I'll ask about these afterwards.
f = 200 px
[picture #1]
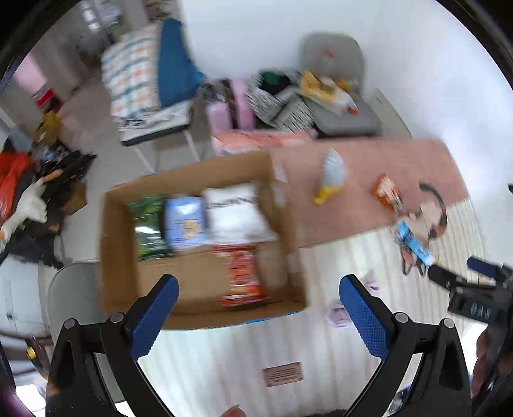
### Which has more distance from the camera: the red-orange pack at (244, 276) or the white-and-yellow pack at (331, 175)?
white-and-yellow pack

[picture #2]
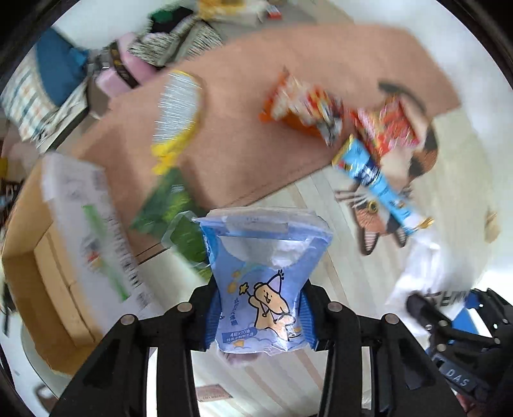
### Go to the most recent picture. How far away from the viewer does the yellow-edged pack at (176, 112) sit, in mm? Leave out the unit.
188

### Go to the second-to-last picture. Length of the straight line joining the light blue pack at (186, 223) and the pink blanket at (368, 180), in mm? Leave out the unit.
412

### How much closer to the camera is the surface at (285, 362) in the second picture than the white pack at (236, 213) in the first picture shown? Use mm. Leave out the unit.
120

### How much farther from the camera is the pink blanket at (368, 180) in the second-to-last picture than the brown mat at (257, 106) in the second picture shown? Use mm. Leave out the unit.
215

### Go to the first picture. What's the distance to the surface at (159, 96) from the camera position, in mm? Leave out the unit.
717

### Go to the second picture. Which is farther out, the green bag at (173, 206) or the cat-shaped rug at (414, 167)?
cat-shaped rug

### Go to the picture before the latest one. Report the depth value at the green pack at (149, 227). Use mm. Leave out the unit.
326

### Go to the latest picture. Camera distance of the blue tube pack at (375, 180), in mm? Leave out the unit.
181

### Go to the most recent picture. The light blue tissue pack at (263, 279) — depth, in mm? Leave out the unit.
88

